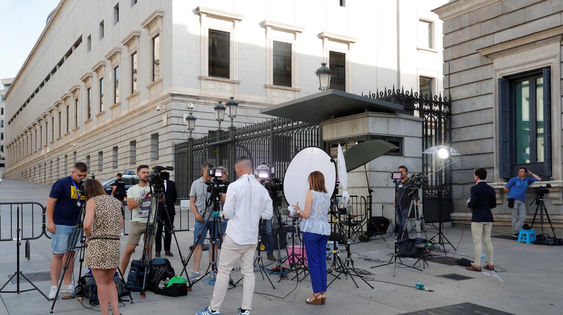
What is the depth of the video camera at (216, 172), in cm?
738.7
